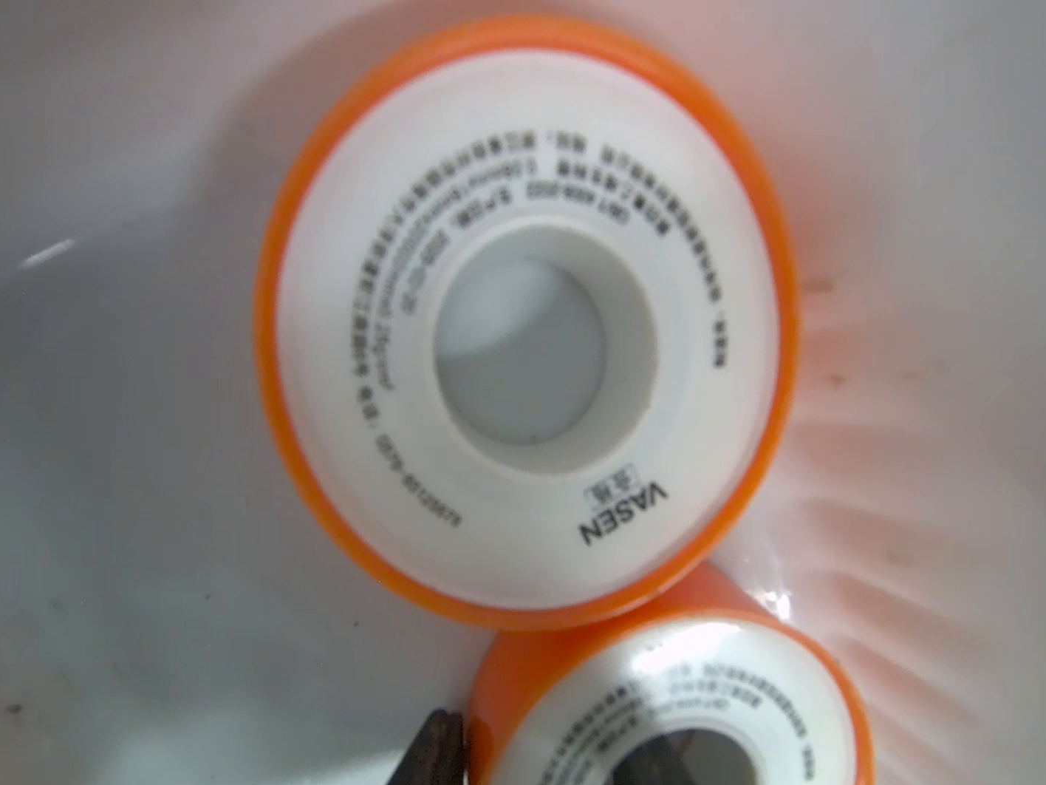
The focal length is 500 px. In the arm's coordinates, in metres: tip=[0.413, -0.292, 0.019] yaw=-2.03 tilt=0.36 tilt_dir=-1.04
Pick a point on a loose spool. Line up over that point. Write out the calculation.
Loose spool: pixel (700, 431)
Going straight down, the gripper lands at: (537, 729)
Gap right in the picture ~ 0.019 m
Gap up in the picture ~ 0.055 m
Picture right, in the arm's axes = (cos(yaw), sin(yaw)) = (cos(-2.03), sin(-2.03)) = (-0.443, -0.896)
Picture up, in the arm's axes = (-sin(yaw), cos(yaw)) = (0.896, -0.443)
Move = gap right * picture right + gap up * picture up = 0.019 * (-0.443, -0.896) + 0.055 * (0.896, -0.443) = (0.041, -0.041) m
Goal = tip + move = (0.413, -0.292) + (0.041, -0.041) = (0.454, -0.333) m
Length of the move = sqrt(0.041**2 + (-0.041)**2) = 0.058 m
Lined up to begin with (within 0.02 m)? 0.058 >= 0.02, so no
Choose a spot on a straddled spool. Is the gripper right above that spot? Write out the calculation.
Straddled spool: pixel (738, 676)
Going straight down, the gripper lands at: (537, 729)
Gap right in the picture ~ 0.026 m
Gap up in the picture ~ 0.022 m
Picture right, in the arm's axes = (cos(yaw), sin(yaw)) = (cos(-2.03), sin(-2.03)) = (-0.443, -0.896)
Picture up, in the arm's axes = (-sin(yaw), cos(yaw)) = (0.896, -0.443)
Move = gap right * picture right + gap up * picture up = 0.026 * (-0.443, -0.896) + 0.022 * (0.896, -0.443) = (0.008, -0.033) m
Goal = tip + move = (0.413, -0.292) + (0.008, -0.033) = (0.421, -0.325) m
Length of the move = sqrt(0.008**2 + (-0.033)**2) = 0.034 m
Lined up (within 0.02 m)? 0.034 >= 0.02, so no
